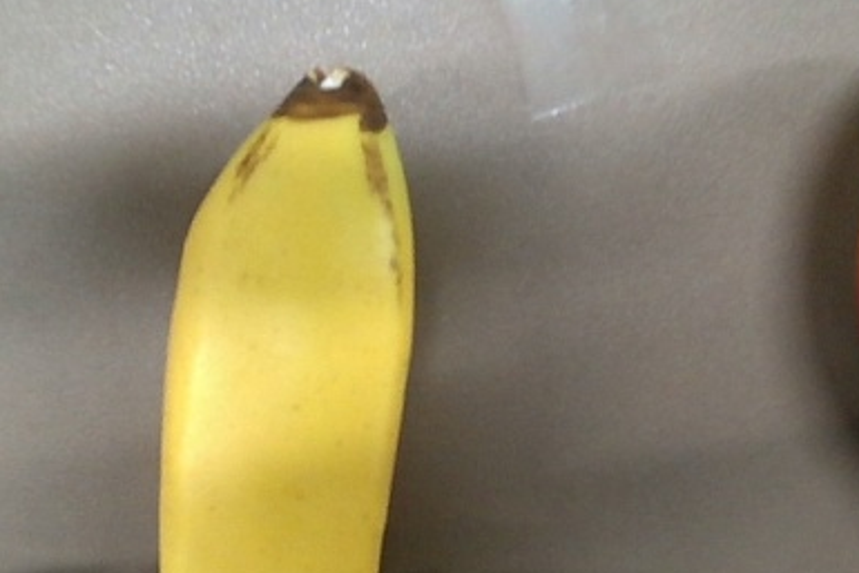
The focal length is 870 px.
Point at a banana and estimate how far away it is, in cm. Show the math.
Pixel: (291, 328)
Edge pixels: (160, 455), (397, 452)
Size in pixels = √((397 - 160)² + (455 - 452)²) = 237 px
Actual size ≈ 3.5 cm
Distance from the camera = focal length × actual size / size in pixels = 870 × 3.5 / 237 = 12.8 cm
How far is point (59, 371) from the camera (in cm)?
15.1
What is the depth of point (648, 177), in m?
0.15
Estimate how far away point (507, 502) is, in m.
0.16
